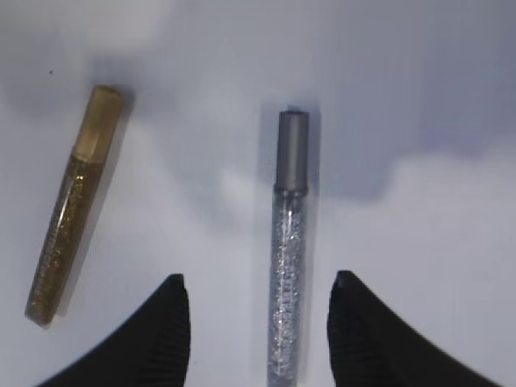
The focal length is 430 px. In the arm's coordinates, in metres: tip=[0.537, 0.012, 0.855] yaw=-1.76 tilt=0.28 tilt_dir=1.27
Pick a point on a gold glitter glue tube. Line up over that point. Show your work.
Gold glitter glue tube: pixel (68, 224)
Spot straight below the gripper: (289, 208)
Gap right in the image: about -0.101 m
Gap up in the image: about -0.019 m
Image right, in the arm's axes = (cos(yaw), sin(yaw)) = (cos(-1.76), sin(-1.76)) = (-0.188, -0.982)
Image up, in the arm's axes = (-sin(yaw), cos(yaw)) = (0.982, -0.188)
Move = gap right * image right + gap up * image up = -0.101 * (-0.188, -0.982) + (-0.019) * (0.982, -0.188) = (0.000, 0.103) m
New position = tip + move = (0.537, 0.012) + (0.000, 0.103) = (0.537, 0.115) m
Distance to move = sqrt(0.000^2 + 0.103^2) = 0.103 m
Lined up before moving (within 0.02 m)? 0.103 >= 0.02, so no
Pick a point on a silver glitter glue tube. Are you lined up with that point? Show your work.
Silver glitter glue tube: pixel (287, 254)
Spot straight below the gripper: (289, 208)
Gap right in the image: about 0.000 m
Gap up in the image: about -0.018 m
Image right, in the arm's axes = (cos(yaw), sin(yaw)) = (cos(-1.76), sin(-1.76)) = (-0.188, -0.982)
Image up, in the arm's axes = (-sin(yaw), cos(yaw)) = (0.982, -0.188)
Move = gap right * image right + gap up * image up = 0.000 * (-0.188, -0.982) + (-0.018) * (0.982, -0.188) = (-0.018, 0.003) m
New position = tip + move = (0.537, 0.012) + (-0.018, 0.003) = (0.519, 0.015) m
Distance to move = sqrt((-0.018)^2 + 0.003^2) = 0.018 m
Lined up (within 0.02 m)? 0.018 < 0.02, so yes
